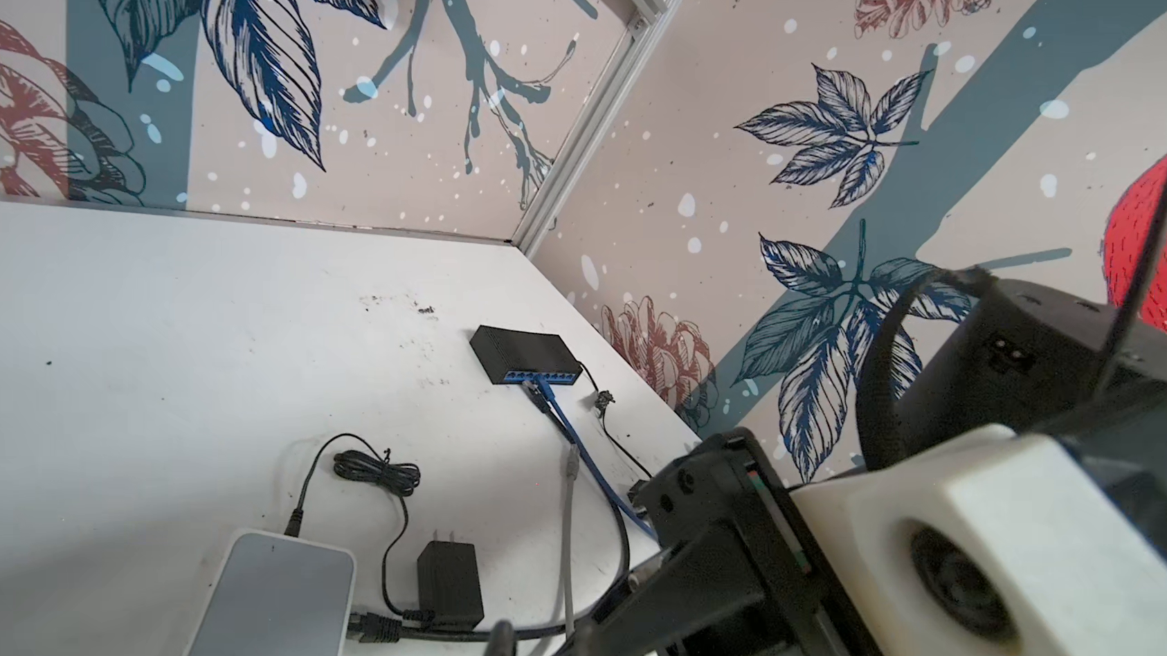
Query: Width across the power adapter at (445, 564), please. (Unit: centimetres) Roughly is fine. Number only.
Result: 4
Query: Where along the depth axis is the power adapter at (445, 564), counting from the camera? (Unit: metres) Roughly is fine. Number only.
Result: 0.31
